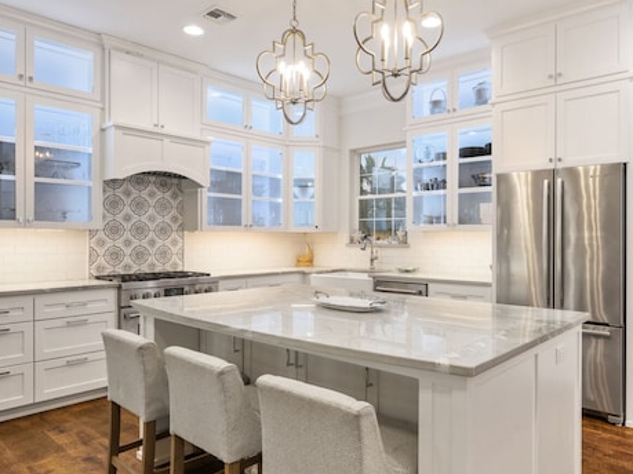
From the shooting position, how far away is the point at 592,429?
3.24 metres

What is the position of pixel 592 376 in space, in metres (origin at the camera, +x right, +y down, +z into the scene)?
(2.01, 1.02, 3.39)

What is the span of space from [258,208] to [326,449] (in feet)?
14.0

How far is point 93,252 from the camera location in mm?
4596

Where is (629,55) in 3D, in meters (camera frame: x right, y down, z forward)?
(2.18, -1.26, 3.24)

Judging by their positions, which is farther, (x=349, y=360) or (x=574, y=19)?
(x=574, y=19)

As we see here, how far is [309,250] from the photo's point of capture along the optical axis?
21.0ft

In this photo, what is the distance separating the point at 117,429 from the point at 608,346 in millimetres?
3201

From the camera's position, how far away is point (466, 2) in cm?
353

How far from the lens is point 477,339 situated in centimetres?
174

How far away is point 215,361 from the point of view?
1894 mm

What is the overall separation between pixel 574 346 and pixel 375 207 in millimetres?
3894

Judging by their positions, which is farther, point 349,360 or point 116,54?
point 116,54

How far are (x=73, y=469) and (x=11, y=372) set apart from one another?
118cm

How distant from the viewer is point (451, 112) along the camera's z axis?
4.65m

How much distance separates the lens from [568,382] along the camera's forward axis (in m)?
2.13

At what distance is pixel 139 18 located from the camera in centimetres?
401

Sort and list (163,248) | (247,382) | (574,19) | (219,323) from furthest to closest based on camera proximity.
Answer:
(163,248) > (574,19) > (247,382) > (219,323)

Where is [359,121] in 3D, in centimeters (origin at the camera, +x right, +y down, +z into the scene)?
(53, -141, 594)

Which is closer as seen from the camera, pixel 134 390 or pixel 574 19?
pixel 134 390

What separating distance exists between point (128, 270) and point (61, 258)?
23.4 inches

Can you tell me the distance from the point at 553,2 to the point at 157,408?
3705mm

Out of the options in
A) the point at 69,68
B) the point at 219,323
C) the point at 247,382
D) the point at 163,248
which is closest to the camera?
the point at 219,323
